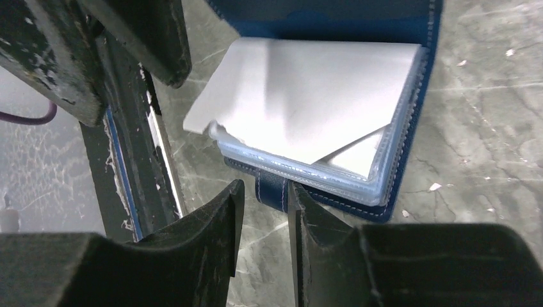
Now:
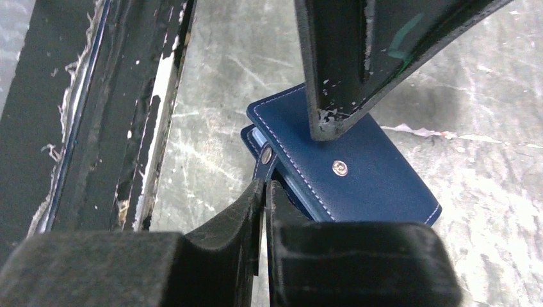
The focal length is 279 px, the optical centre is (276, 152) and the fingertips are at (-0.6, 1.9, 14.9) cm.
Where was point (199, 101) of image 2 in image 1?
[181, 131]
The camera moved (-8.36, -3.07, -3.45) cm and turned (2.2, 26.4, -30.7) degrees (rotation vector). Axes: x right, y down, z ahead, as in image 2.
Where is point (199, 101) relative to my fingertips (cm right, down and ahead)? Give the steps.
Same point in image 1: (181, 131)
Lens distortion: small
With the camera's turn undone = (181, 131) rotated by (-2.2, -26.4, 30.7) degrees = (38, 36)
Shift in x = 38 - 199 = -161 px
Pixels from centre = 38 - 276 = -238 px
Depth = (focal length · move right - pixels from centre · move ahead) / shift = (279 · (-8.36) - (-238) · (-3.45)) / (-161) = (-2332.44 - 821.1) / (-161) = -3153.54 / (-161) = 19.6 cm
Right of the camera = (x - centre x) · depth / focal length = (199 - 276) · 19.6 / 279 = -5.4 cm
Down from the camera = (y - centre y) · depth / focal length = (101 - 152) · 19.6 / 279 = -3.6 cm
Offset = (right, down, depth) - fingertips = (-5.4, -3.6, 19.6) - (-0.6, 1.9, 14.9) = (-4.8, -5.5, 4.7) cm
Between the fingers? no
